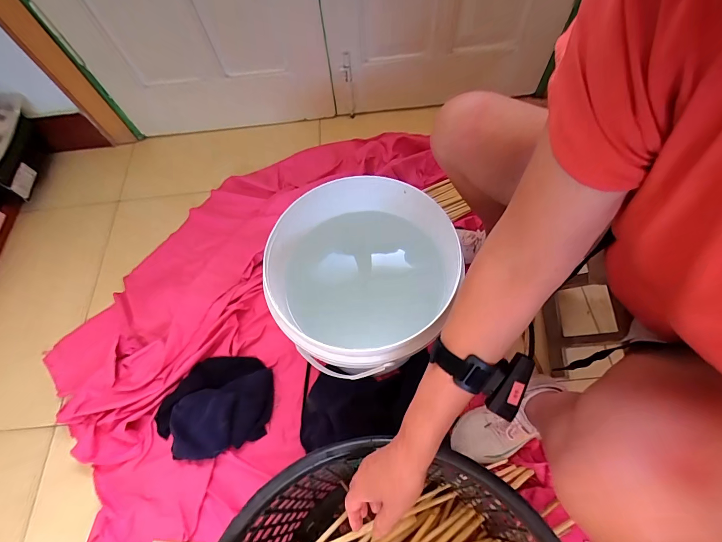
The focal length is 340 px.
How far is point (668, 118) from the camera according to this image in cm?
18.2

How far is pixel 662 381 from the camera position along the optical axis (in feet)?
1.037

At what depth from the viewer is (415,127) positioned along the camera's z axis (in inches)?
41.55

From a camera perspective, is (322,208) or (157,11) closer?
(322,208)

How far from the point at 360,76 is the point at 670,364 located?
0.904 m

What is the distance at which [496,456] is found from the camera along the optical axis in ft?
2.018

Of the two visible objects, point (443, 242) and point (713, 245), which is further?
point (443, 242)

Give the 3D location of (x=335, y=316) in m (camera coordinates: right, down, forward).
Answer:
(-0.051, 0.090, 0.667)

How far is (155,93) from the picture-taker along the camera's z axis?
94.0cm

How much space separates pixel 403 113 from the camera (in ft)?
3.227

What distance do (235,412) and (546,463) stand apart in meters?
0.588

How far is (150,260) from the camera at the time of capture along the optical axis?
82.9 centimetres

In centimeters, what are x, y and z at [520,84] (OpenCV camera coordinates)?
(48.1, -56.3, 101.3)

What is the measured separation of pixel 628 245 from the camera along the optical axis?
27.1cm

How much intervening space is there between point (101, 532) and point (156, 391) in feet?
0.801

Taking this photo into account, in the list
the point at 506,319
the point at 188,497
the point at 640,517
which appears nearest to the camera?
the point at 640,517

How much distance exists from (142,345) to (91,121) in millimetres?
706

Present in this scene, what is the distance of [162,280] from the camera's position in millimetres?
807

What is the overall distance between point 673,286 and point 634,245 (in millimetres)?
40

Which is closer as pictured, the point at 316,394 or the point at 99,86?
the point at 316,394

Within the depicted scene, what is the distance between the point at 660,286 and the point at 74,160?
1.418 m

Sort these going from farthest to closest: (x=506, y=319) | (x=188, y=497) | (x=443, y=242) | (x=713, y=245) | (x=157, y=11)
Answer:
(x=157, y=11) → (x=188, y=497) → (x=443, y=242) → (x=506, y=319) → (x=713, y=245)

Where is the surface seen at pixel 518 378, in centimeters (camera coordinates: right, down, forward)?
(16.4, 11.1, 34.8)
